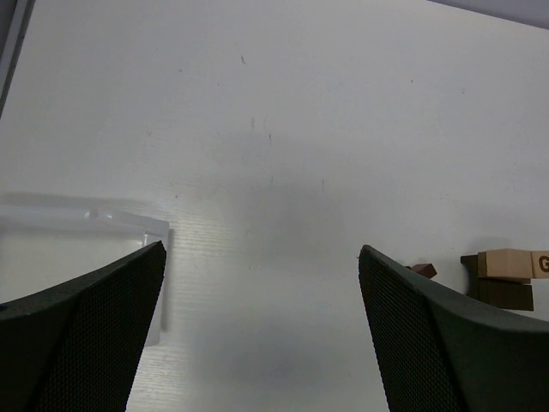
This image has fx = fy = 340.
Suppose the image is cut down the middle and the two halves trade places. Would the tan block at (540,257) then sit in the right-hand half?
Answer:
no
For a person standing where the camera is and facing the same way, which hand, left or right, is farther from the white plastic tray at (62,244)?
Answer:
right
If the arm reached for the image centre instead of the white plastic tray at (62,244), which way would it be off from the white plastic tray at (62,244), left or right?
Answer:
right
